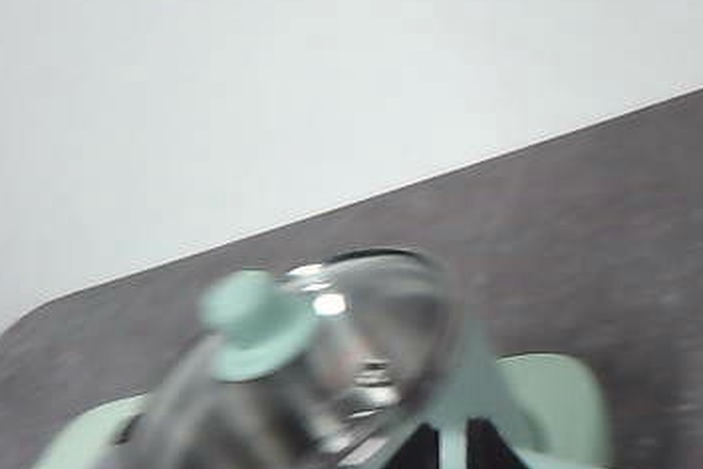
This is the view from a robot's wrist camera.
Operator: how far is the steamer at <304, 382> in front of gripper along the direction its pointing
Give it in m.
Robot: about 0.245 m
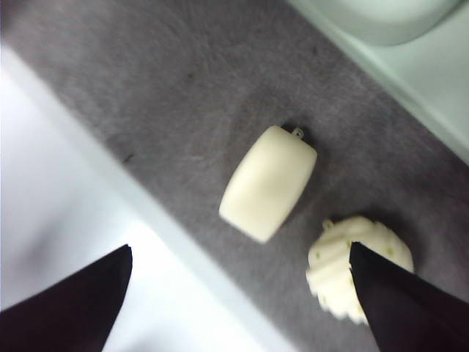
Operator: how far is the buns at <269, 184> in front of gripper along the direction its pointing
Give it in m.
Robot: about 0.056 m
